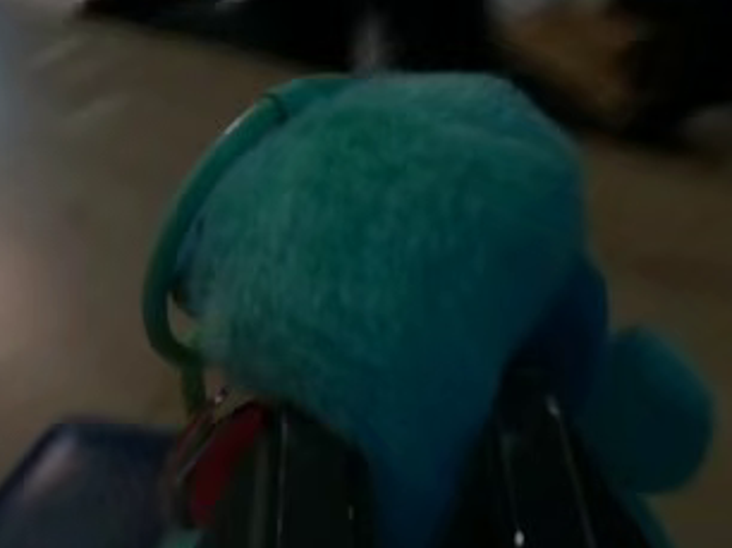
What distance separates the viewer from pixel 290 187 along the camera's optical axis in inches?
3.69

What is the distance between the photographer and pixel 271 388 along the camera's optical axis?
0.088 metres

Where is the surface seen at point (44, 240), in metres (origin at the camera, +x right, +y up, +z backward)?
(-0.125, 0.013, -0.371)

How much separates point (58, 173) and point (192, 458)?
33.9cm

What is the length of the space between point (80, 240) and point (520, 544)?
32.0cm

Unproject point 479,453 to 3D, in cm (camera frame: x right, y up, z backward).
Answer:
(1.0, -1.6, -8.6)

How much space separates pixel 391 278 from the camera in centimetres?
8.5

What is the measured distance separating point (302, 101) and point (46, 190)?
1.072 ft

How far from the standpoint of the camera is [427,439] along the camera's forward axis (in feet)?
0.274

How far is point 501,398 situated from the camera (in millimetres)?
90

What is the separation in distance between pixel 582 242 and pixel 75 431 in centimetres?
20.5

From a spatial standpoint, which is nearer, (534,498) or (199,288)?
(534,498)

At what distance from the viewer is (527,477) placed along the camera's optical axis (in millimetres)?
80

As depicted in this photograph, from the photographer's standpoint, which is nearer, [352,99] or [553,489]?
[553,489]

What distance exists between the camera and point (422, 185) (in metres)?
0.089

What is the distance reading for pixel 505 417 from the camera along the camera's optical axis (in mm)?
87

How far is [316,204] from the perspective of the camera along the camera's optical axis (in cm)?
9.1

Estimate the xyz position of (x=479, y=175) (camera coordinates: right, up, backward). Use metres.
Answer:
(0.011, 0.009, -0.091)
